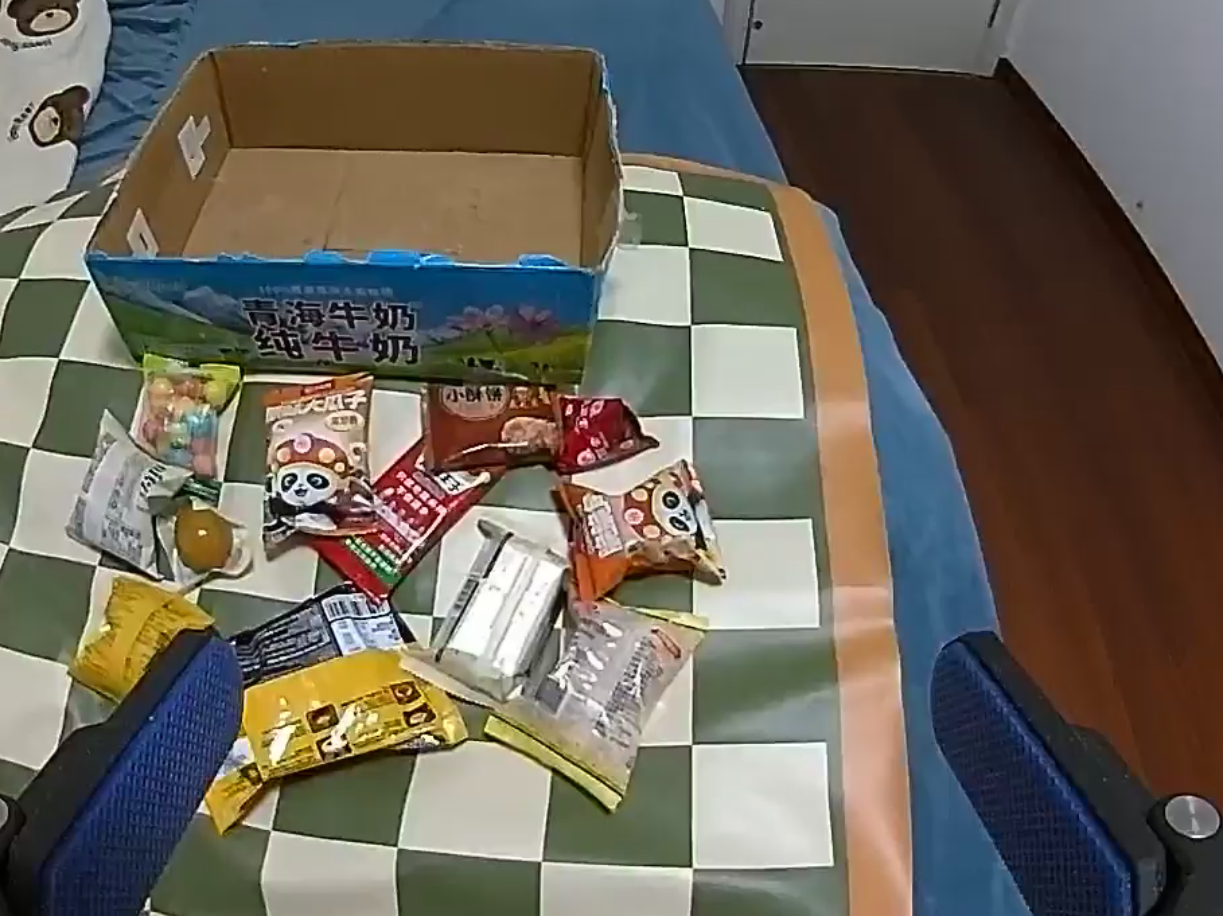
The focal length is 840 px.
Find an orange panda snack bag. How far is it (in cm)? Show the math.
Location: (655, 526)
Edges: (569, 546), (711, 518)
Apparent size = sqrt((711 - 569)^2 + (546 - 518)^2) = 145 px
Physical size: about 8.8 cm
Distance from the camera = focal length * physical size / apparent size = 840 * 8.8 / 145 = 51.0 cm
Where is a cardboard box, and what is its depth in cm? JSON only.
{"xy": [401, 210], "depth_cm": 65.8}
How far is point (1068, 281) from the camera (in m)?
1.675
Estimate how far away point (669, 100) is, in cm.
133.7
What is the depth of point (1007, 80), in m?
2.075
